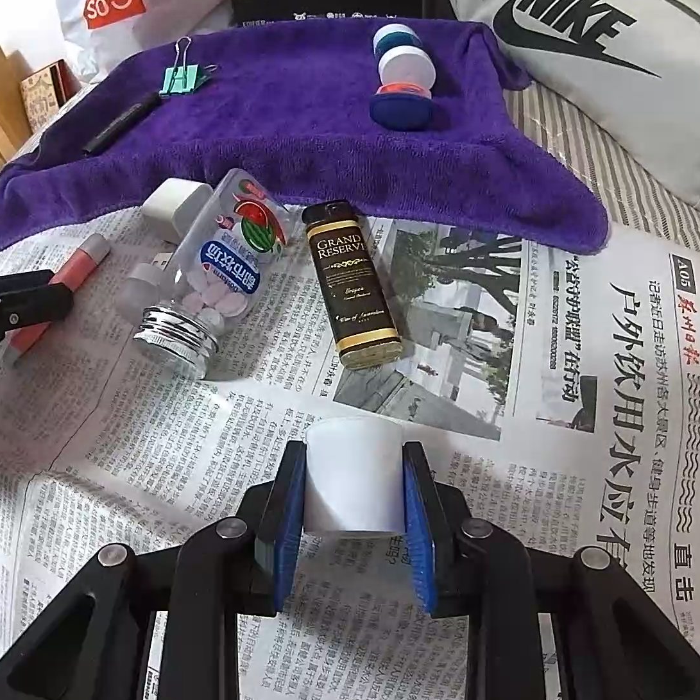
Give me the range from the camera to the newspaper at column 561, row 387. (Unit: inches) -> 5.2 inches
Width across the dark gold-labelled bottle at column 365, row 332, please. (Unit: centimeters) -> 2.2 centimeters
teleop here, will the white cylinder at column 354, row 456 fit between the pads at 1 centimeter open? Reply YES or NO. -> NO
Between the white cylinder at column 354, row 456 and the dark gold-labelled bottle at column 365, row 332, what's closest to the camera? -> The white cylinder
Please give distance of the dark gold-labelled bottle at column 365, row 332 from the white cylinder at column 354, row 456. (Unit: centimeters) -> 5.3 centimeters
